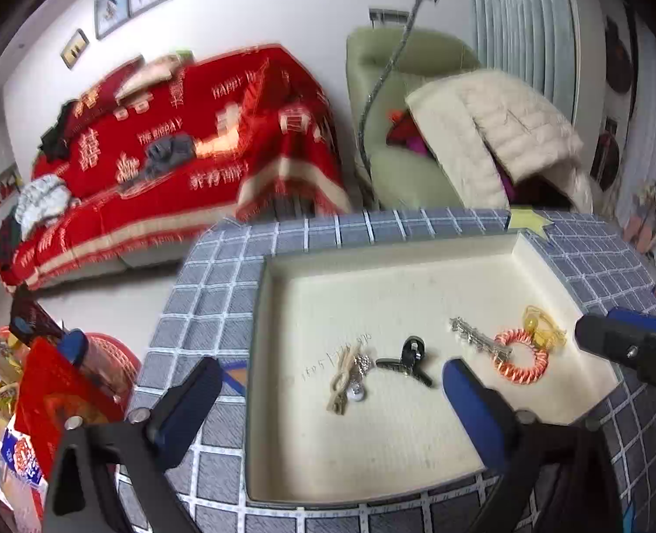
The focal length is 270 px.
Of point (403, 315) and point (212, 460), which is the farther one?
point (403, 315)

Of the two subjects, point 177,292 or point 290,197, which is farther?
point 290,197

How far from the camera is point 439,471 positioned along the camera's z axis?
0.125m

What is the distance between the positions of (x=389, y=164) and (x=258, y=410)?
649 mm

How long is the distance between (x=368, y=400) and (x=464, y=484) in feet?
0.310

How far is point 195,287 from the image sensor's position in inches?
10.97

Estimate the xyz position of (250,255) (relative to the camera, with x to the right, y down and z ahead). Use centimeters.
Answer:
(-9.3, -1.4, 31.5)

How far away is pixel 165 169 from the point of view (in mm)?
957

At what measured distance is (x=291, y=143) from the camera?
28.34 inches

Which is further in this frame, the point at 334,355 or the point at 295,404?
the point at 334,355

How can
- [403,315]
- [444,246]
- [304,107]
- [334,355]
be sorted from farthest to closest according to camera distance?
[304,107] > [444,246] > [403,315] > [334,355]

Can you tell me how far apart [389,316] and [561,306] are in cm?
18.5

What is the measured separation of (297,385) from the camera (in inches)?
7.32

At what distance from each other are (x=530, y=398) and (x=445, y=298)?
0.124 meters

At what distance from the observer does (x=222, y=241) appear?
1.121 ft

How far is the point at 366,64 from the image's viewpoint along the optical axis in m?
0.880

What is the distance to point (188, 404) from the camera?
7.4 centimetres

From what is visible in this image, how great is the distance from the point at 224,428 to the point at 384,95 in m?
1.160

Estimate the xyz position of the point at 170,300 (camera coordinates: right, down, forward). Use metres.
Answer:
(-0.175, 0.036, 0.261)

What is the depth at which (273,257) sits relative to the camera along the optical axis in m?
0.257

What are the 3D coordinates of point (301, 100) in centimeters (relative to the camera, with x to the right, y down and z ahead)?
(-12.7, -79.3, 110.4)

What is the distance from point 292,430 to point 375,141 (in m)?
0.922

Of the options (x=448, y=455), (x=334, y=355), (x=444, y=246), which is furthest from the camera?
(x=444, y=246)
